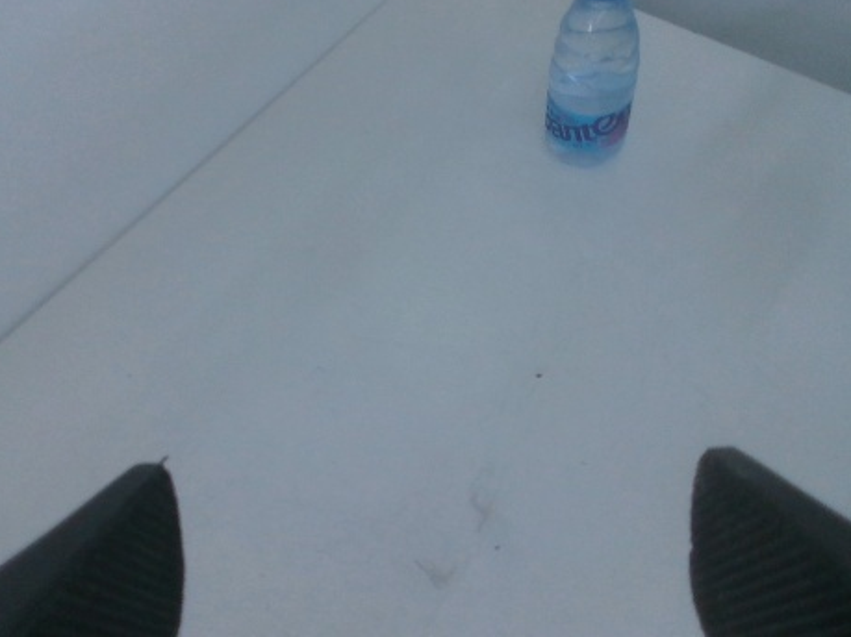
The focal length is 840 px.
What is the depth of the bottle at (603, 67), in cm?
59.3
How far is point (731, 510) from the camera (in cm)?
10.5
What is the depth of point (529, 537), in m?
0.53
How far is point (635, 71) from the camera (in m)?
0.61
